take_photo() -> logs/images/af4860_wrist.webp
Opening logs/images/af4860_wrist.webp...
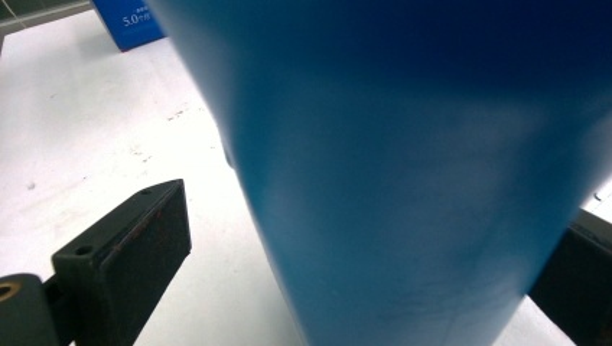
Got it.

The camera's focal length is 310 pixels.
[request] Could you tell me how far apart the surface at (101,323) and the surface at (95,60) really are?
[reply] Approximately 43.5 cm.
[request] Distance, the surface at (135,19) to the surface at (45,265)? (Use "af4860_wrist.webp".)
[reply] Straight line: 31.7 cm.
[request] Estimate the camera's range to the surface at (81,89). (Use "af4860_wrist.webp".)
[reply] About 34.0 cm.
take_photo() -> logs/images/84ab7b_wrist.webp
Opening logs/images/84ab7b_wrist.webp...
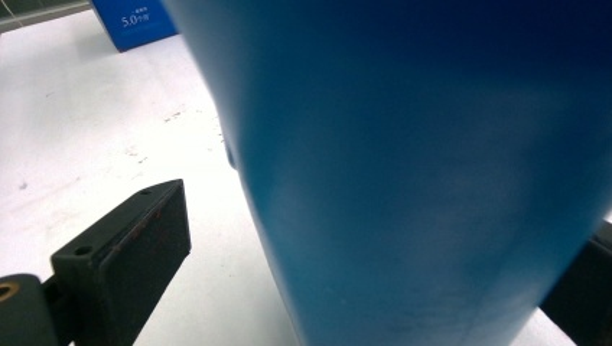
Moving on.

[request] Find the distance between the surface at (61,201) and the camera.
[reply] 22.2 cm or so.
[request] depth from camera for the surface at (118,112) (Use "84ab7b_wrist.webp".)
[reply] It's roughly 29.6 cm from the lens.
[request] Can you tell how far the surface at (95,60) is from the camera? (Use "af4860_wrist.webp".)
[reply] Somewhere near 39.1 cm.
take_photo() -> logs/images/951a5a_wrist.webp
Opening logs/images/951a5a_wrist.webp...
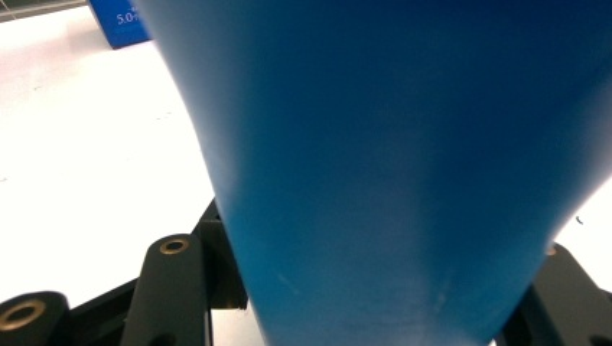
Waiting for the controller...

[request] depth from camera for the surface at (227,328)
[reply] About 14.9 cm.
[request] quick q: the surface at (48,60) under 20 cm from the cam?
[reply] No.
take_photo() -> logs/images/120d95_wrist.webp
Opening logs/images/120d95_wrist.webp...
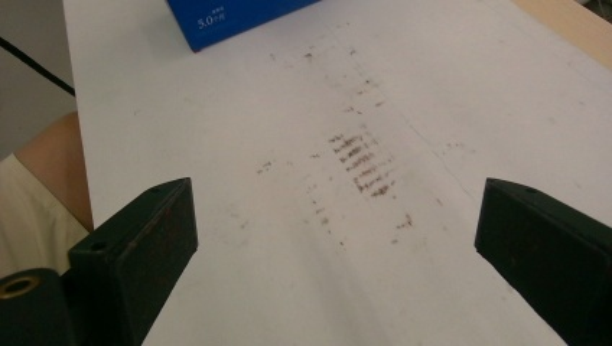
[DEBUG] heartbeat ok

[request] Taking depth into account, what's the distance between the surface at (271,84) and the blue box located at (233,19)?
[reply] That's roughly 10.0 cm.
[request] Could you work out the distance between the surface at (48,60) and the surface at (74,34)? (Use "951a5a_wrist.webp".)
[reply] About 8.7 cm, straight-line.
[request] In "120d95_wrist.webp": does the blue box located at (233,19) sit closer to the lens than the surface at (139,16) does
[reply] Yes.
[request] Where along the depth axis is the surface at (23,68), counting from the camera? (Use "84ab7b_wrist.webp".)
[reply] Around 38.8 cm.
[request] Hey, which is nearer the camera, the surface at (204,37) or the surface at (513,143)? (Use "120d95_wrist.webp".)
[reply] The surface at (513,143) is closer.
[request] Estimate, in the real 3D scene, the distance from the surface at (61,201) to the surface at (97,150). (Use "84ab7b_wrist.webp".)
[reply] Best guess: 5.4 cm.
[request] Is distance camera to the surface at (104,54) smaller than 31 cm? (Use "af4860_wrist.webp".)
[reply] No.
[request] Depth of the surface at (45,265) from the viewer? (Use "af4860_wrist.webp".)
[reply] That's 19.0 cm.
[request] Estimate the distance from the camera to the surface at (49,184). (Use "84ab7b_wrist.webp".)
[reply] About 23.5 cm from the camera.
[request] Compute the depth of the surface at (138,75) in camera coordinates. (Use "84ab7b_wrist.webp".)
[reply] 34.5 cm or so.
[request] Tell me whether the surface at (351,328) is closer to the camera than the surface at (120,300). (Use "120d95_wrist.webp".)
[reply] No.
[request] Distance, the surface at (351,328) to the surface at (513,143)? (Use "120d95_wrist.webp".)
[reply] Just about 21.3 cm.
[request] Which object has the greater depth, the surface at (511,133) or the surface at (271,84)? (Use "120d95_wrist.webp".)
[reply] Farther: the surface at (271,84)
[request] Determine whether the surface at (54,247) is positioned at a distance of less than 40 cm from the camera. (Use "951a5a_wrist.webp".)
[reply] Yes.
